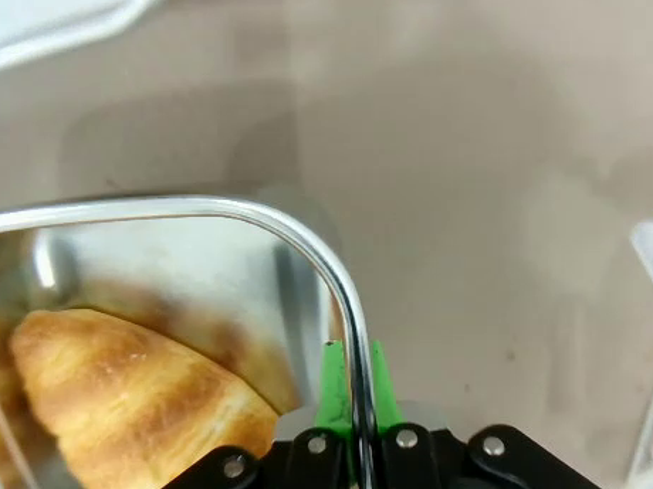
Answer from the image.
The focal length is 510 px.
**Question:** From the camera's point of view, is the surface at (395, 101) or the surface at (408, 484) farther away? Answer in JSON.
**Answer:** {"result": "surface at (395, 101)"}

**Question:** Which has the larger distance to the camera, the surface at (173, 159) or the surface at (491, 19)? Answer in JSON.
**Answer:** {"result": "surface at (173, 159)"}

**Question:** the depth at the surface at (557, 442) (centimetres)? Answer in JSON.
**Answer:** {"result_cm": 24.8}

